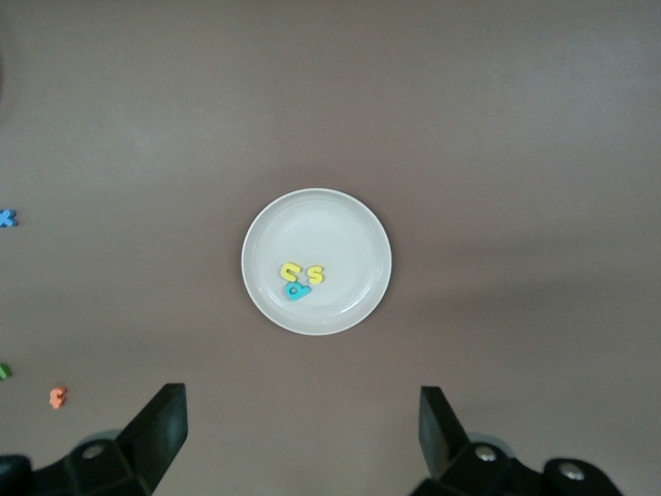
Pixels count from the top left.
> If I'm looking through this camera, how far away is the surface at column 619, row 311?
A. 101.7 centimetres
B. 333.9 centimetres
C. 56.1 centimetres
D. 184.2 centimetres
C.
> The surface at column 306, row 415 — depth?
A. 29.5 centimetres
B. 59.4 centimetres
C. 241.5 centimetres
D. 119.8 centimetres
B.
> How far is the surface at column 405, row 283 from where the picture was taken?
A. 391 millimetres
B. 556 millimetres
B.
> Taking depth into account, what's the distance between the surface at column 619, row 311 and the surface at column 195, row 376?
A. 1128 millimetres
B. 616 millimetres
B.
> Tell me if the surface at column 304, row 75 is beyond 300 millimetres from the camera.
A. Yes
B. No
A.
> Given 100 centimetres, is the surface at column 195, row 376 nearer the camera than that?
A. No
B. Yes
B.
